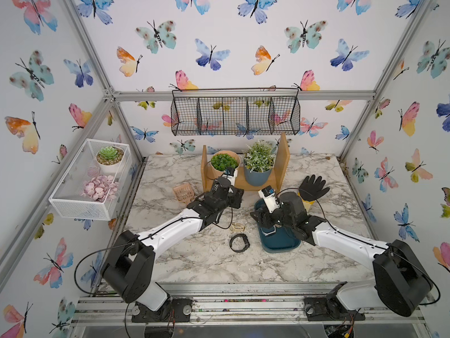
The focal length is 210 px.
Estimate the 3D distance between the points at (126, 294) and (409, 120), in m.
1.054
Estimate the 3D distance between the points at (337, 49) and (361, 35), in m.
0.088
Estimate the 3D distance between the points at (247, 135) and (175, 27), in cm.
58.4
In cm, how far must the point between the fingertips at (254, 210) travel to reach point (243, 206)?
16.6
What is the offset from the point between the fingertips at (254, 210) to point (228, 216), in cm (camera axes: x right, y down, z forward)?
-11.0, 4.9, 13.7
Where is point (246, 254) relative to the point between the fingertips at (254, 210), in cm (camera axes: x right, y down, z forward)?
-3.4, 18.7, 2.3
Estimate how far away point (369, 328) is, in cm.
72.2
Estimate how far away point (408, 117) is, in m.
0.796
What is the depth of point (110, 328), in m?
0.720
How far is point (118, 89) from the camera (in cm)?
95.0
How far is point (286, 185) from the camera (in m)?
1.111
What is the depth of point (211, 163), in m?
0.939
